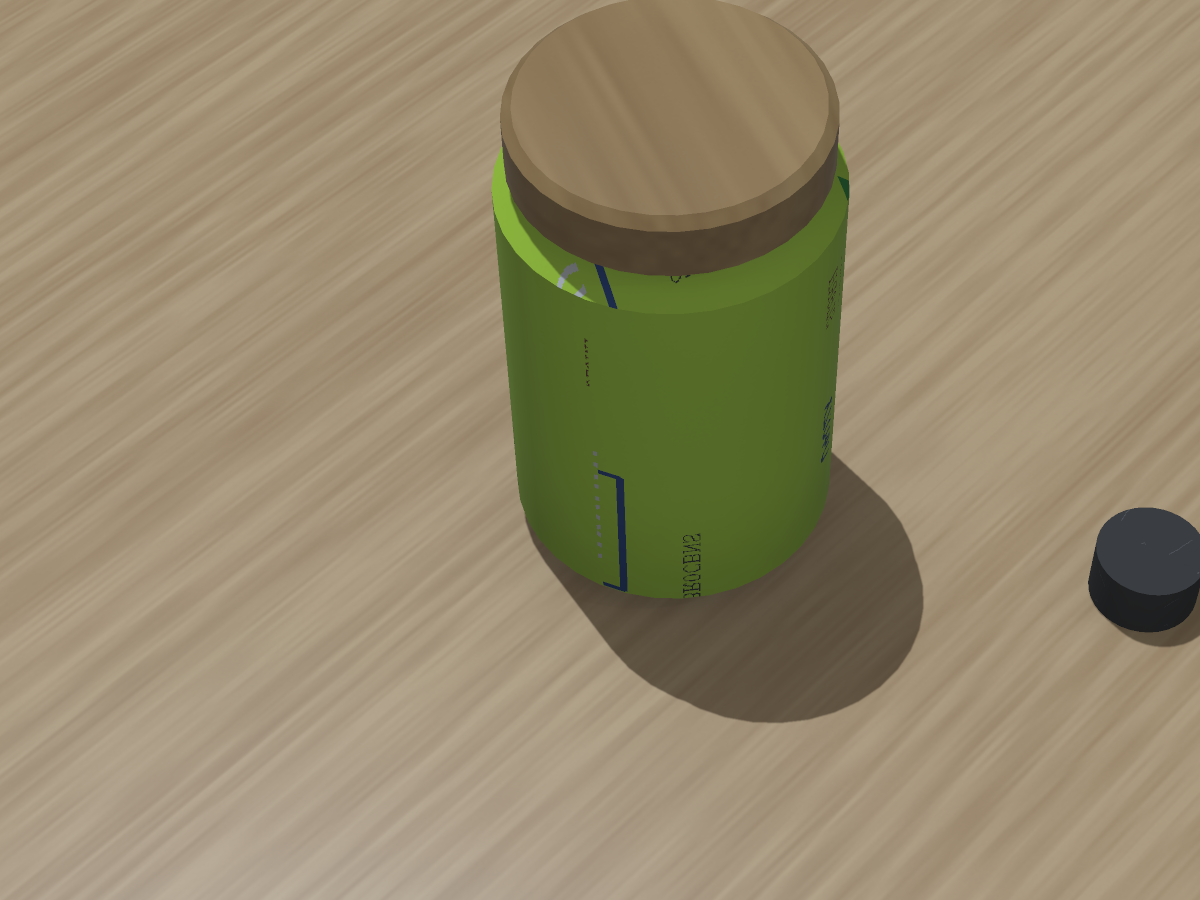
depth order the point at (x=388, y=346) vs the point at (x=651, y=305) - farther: The point at (x=388, y=346).
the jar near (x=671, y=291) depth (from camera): 431 millimetres.
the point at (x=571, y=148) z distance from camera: 430 millimetres.
